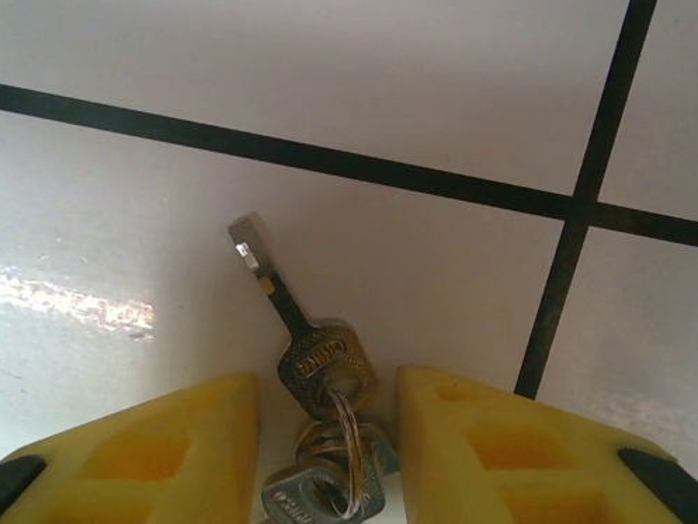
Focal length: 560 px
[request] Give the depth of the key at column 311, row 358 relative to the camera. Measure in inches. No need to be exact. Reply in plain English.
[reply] About 4 in.
